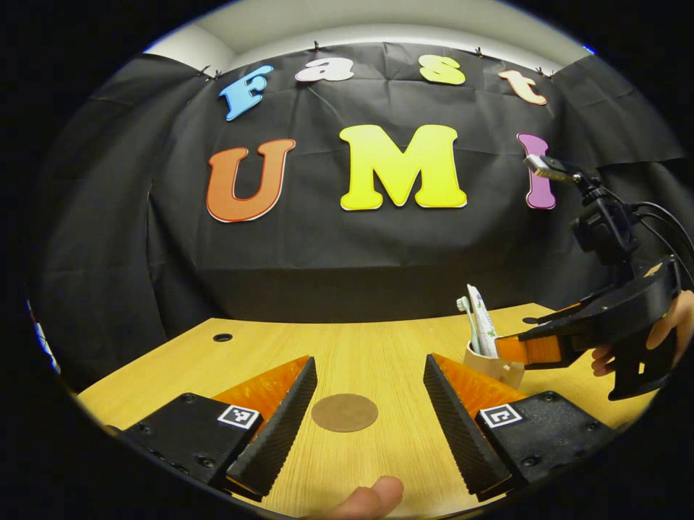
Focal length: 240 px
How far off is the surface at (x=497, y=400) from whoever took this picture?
7.3 centimetres

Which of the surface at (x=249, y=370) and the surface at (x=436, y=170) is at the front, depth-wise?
the surface at (x=249, y=370)

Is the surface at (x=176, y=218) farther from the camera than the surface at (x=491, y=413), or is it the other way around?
the surface at (x=176, y=218)

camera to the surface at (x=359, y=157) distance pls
57.6 centimetres

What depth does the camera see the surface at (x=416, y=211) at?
57.5 centimetres

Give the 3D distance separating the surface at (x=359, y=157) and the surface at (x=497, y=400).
64.0 centimetres

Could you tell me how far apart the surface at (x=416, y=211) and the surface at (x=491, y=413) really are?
57.5 centimetres

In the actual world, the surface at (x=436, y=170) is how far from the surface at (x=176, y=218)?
78.2 centimetres

